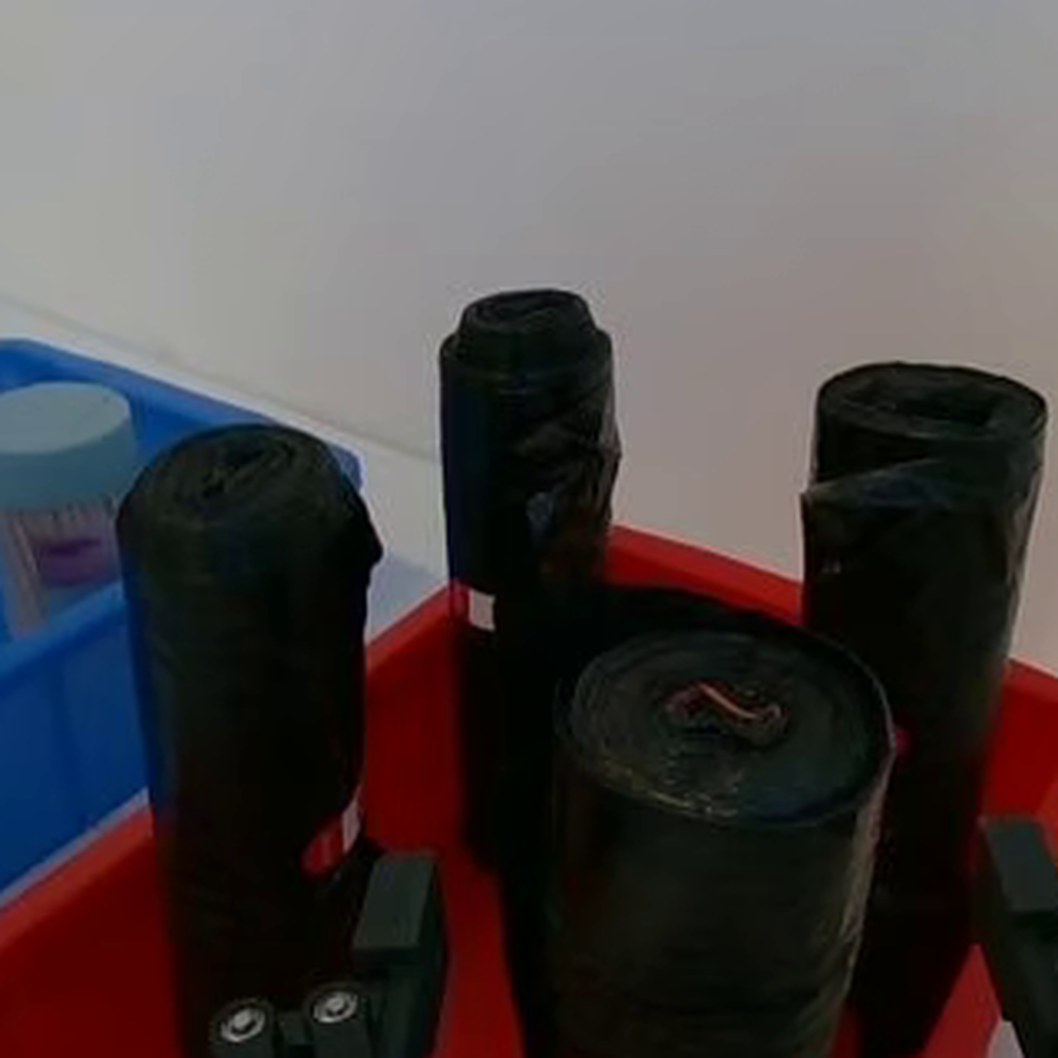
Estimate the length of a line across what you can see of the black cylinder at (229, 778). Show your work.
True size: about 3.8 cm
Opposite edges: (148, 788), (362, 763)
Size in the image = sqrt((362 - 148)^2 + (788 - 763)^2) = 215 px
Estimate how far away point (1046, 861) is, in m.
0.155
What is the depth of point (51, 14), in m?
0.581
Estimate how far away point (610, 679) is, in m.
0.182
